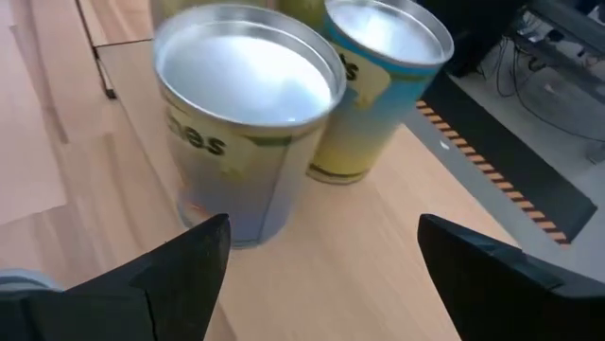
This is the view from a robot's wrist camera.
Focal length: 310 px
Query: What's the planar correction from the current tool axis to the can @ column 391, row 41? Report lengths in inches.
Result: Right: 1.3 inches, up: 2.5 inches
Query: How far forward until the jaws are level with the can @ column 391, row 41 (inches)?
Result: 2.4 inches
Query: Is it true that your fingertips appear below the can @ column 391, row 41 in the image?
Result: Yes
